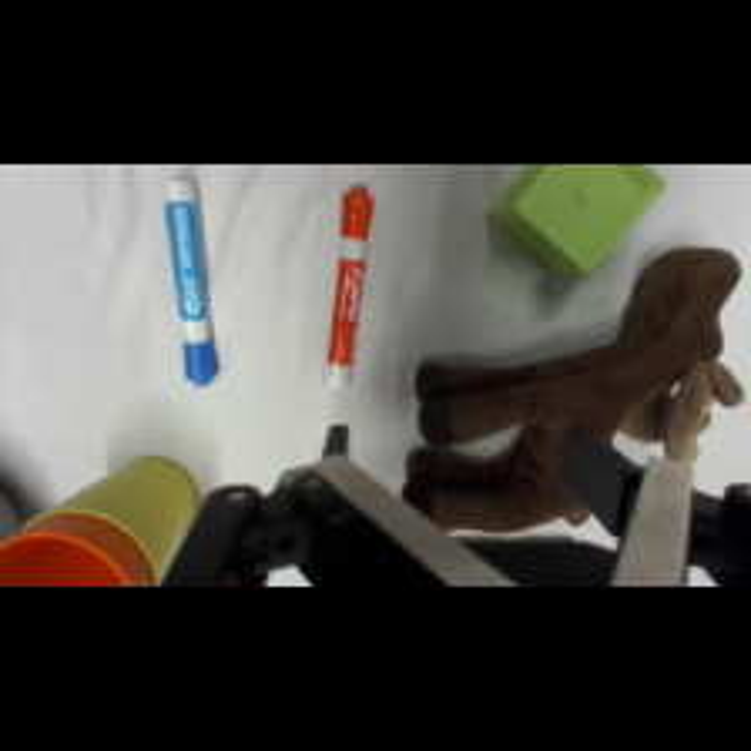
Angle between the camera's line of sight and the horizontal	76 degrees
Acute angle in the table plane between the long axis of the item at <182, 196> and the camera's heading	1 degree
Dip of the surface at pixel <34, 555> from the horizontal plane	67 degrees
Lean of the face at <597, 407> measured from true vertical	88 degrees
